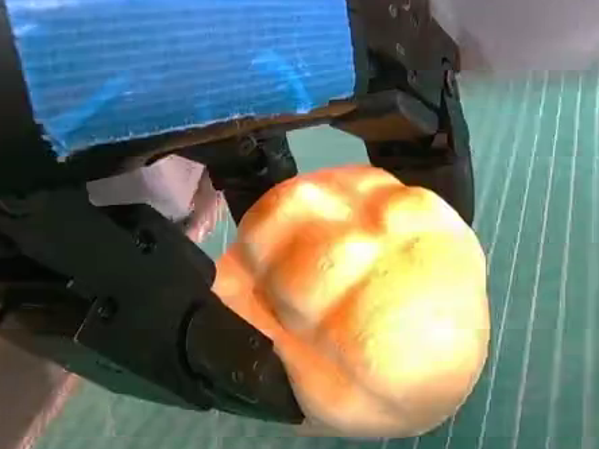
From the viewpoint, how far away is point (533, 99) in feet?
0.931

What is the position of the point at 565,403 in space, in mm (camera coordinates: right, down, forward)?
(79, 53, 152)

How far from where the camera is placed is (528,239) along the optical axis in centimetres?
20.7

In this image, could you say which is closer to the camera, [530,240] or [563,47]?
[530,240]

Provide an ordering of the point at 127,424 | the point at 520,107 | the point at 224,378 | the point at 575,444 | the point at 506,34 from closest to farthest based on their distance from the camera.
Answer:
1. the point at 224,378
2. the point at 575,444
3. the point at 127,424
4. the point at 520,107
5. the point at 506,34

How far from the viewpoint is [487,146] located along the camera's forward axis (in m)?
0.264

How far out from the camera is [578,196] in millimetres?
215

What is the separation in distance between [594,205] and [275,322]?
162 mm

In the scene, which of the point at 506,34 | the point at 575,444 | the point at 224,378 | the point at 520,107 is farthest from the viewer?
the point at 506,34

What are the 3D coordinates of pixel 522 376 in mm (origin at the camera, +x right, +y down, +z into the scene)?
(71, 48, 164)

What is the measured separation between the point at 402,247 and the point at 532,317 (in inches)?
3.46

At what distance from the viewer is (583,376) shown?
156 millimetres

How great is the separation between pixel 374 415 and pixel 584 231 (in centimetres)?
13.5

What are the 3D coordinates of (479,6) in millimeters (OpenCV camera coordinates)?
(253, -308, 712)

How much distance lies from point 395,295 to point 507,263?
10.7cm

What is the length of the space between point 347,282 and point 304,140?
0.740 feet

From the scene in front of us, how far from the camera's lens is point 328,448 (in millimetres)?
168

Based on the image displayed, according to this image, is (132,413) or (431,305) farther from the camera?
(132,413)

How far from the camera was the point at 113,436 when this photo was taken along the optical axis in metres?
0.202

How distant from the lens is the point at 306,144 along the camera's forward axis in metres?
0.327

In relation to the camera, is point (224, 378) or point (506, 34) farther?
point (506, 34)

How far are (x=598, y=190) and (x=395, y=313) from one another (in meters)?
0.151

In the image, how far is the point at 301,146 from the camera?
1.075 feet
